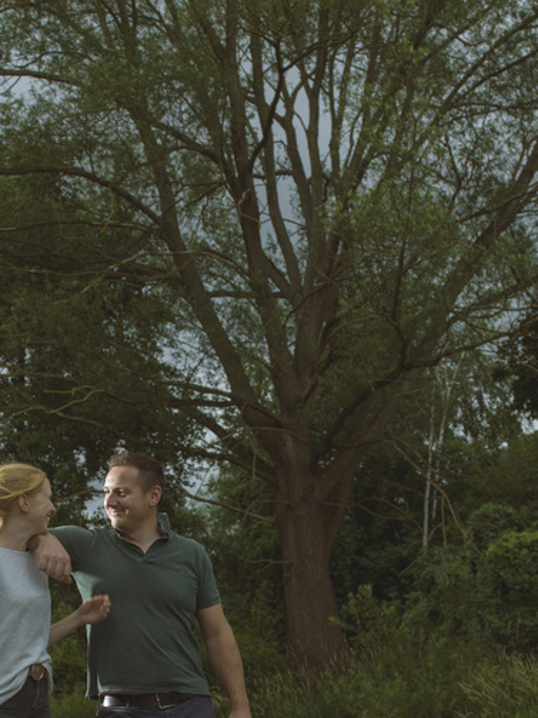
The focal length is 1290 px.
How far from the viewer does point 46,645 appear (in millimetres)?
4743

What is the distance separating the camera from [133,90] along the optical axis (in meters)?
17.6

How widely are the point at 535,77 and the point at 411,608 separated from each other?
8.49 metres

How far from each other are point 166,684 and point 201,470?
67.4ft

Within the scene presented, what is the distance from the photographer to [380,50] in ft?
63.1

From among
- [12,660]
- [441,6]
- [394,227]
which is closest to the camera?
[12,660]

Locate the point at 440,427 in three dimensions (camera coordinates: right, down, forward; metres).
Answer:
(3.49, 1.42, 26.69)

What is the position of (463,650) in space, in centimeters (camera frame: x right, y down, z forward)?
(268, 401, 1764)

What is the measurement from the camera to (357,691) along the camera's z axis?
17146mm

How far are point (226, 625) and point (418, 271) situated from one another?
11387 mm

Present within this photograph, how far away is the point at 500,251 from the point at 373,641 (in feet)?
21.2

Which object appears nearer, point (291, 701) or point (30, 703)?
point (30, 703)

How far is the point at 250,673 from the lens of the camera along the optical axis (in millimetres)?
21112

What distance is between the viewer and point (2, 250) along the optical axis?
19.7 metres

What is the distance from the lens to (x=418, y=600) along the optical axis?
2095 cm

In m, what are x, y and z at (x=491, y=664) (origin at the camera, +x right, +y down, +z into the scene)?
(2.99, 4.08, 17.14)

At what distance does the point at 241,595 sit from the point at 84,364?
405 inches

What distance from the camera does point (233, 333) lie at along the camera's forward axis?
20.5 meters

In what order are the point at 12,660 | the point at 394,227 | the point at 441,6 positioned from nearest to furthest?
the point at 12,660
the point at 394,227
the point at 441,6

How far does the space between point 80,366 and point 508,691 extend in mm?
7232

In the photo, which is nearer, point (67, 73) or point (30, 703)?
point (30, 703)

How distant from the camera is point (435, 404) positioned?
25.2m
